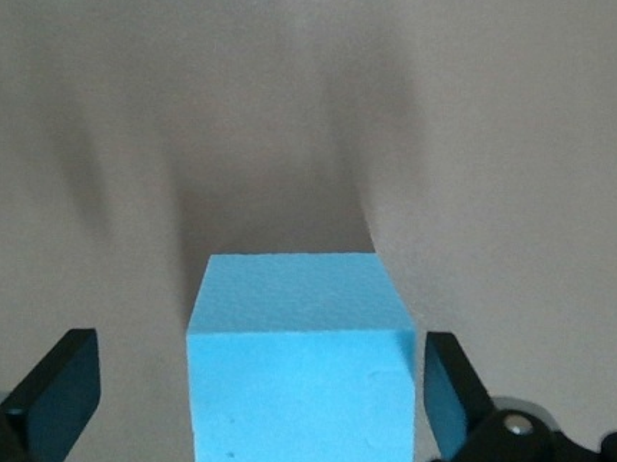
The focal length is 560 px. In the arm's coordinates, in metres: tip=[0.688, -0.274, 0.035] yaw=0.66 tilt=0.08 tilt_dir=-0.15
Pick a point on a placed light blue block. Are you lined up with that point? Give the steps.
Placed light blue block: pixel (302, 338)
Where the gripper would land: (261, 367)
Gap right in the image ≈ 0.011 m
Gap up in the image ≈ 0.018 m
Image right, in the arm's axes = (cos(yaw), sin(yaw)) = (cos(0.66), sin(0.66)) = (0.790, 0.613)
Image up, in the arm's axes = (-sin(yaw), cos(yaw)) = (-0.613, 0.790)
Move = gap right * image right + gap up * image up = 0.011 * (0.790, 0.613) + 0.018 * (-0.613, 0.790) = (-0.002, 0.021) m
Target = tip + move = (0.688, -0.274) + (-0.002, 0.021) = (0.686, -0.253) m
Distance to move = sqrt((-0.002)^2 + 0.021^2) = 0.021 m
Lined up (within 0.02 m)? 0.021 >= 0.02, so no
